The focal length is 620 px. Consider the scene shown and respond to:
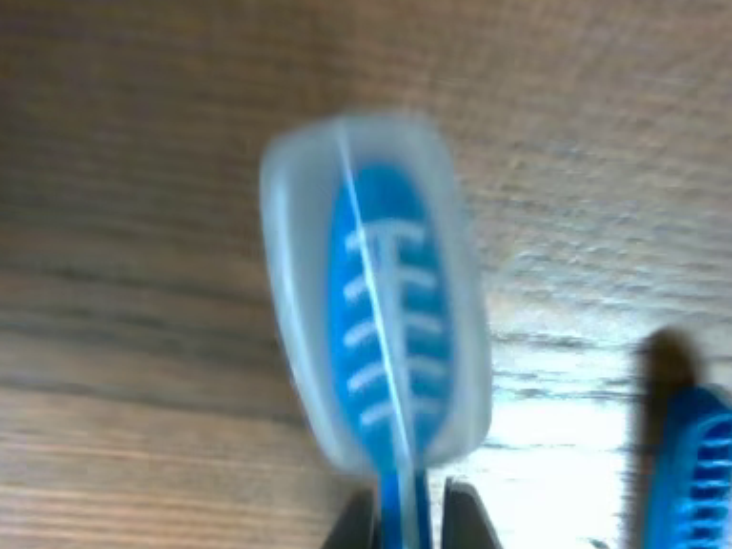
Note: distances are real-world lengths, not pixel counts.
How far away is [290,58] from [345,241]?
2.5 centimetres

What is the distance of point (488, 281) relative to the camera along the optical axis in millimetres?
93

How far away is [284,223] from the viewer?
8.8 centimetres

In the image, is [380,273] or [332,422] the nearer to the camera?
[380,273]

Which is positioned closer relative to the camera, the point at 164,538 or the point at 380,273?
the point at 380,273

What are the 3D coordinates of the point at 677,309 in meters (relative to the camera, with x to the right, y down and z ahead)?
(0.049, 0.006, 0.095)

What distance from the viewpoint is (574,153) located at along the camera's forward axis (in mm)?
86

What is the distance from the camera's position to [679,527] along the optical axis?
0.326ft

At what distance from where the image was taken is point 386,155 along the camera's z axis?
84 millimetres

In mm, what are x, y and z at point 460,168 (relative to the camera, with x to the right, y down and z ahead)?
(13, -15, 87)

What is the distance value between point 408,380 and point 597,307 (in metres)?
0.034

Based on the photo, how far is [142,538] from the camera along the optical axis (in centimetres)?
11.0

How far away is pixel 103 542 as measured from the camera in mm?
110

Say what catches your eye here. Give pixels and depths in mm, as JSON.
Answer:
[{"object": "capped blue toothbrush", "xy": [376, 300], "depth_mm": 81}]

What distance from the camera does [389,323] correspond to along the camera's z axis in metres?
0.081

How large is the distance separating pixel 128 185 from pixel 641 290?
3.03 inches

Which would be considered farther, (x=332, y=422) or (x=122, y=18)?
(x=332, y=422)

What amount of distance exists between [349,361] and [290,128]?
3.2 centimetres
